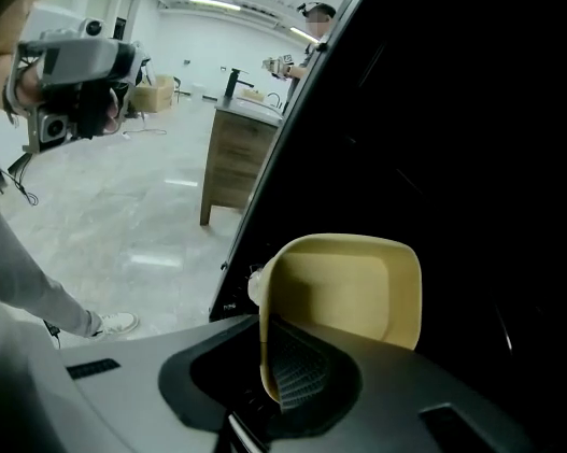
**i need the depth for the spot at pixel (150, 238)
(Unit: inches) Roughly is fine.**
32 inches from the camera.

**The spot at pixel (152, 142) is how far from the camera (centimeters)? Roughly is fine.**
Depth: 149 centimeters.

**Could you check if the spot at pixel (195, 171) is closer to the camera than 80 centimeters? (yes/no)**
no

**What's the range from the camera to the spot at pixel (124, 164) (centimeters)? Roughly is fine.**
Roughly 108 centimeters from the viewpoint.

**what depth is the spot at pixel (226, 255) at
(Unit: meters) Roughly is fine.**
I'd estimate 1.00 meters.

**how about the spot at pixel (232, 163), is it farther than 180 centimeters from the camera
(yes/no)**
no

